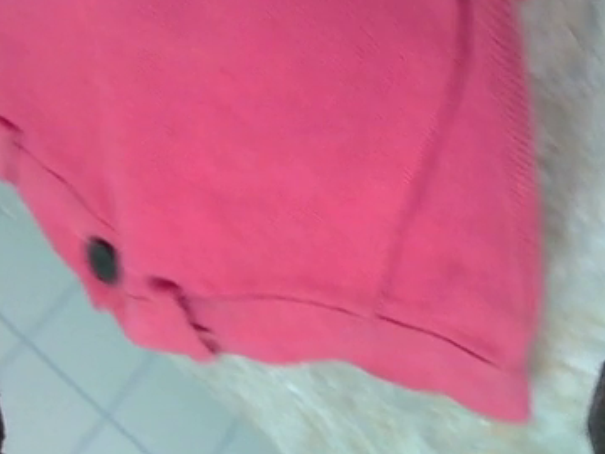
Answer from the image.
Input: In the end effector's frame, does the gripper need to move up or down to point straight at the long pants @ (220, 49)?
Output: Up
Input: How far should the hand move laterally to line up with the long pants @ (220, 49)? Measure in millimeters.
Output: 20 millimeters to the left
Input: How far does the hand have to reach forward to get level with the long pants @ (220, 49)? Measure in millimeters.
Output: About 107 millimeters
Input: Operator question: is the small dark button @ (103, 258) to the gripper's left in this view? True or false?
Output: True
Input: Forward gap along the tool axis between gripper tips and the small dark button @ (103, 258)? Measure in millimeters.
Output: About 162 millimeters
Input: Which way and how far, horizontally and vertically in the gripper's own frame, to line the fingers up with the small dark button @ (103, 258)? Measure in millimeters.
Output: 80 millimeters to the left, then 85 millimeters down
